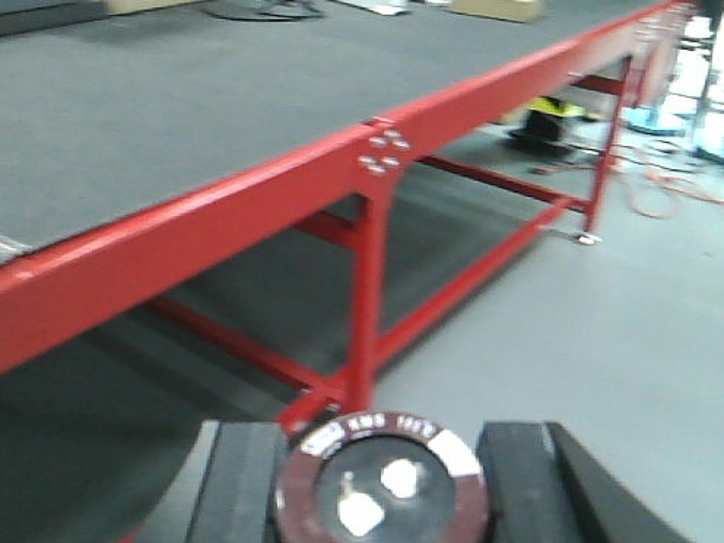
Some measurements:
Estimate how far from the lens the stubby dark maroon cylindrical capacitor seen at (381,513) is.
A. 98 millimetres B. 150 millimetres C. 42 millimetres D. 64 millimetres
A. 98 millimetres
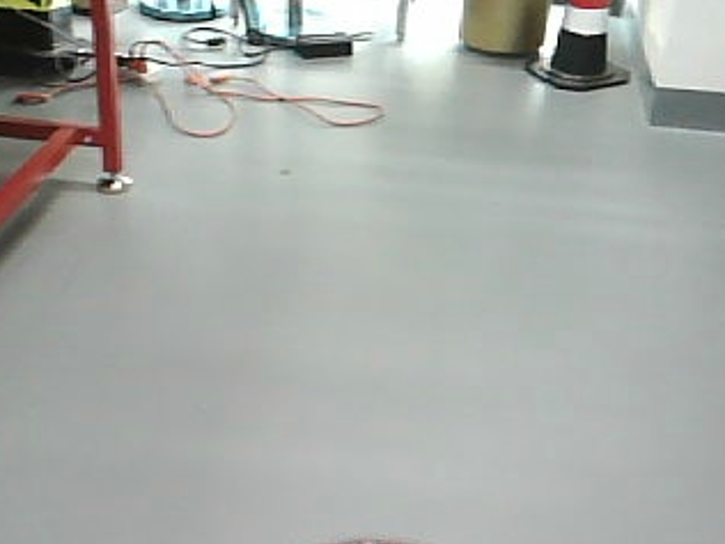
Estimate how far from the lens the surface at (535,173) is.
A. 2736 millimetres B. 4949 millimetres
A. 2736 millimetres
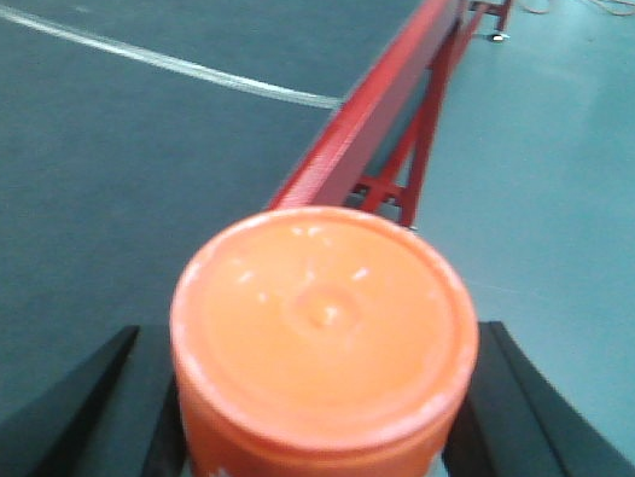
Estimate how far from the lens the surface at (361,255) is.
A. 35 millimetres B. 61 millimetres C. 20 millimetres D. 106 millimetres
D. 106 millimetres
